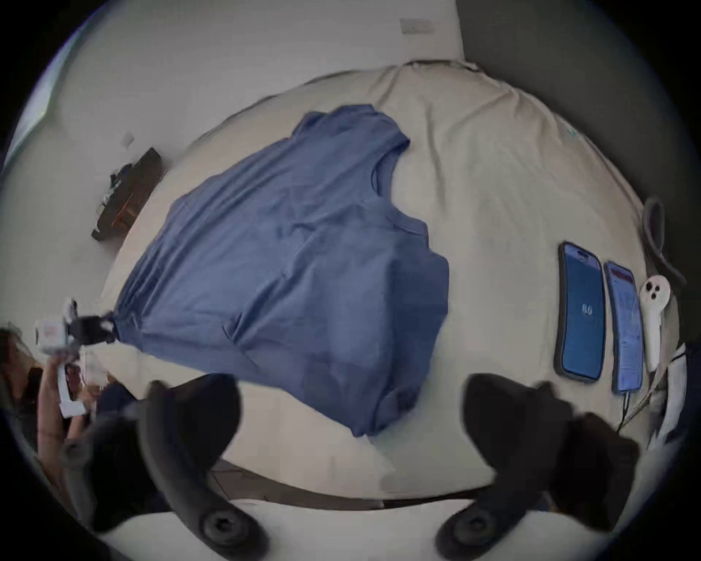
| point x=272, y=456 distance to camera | 14.9 cm |
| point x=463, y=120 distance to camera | 28.9 cm |
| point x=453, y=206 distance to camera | 21.2 cm |
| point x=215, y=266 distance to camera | 26.8 cm |
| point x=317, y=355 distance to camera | 16.9 cm |
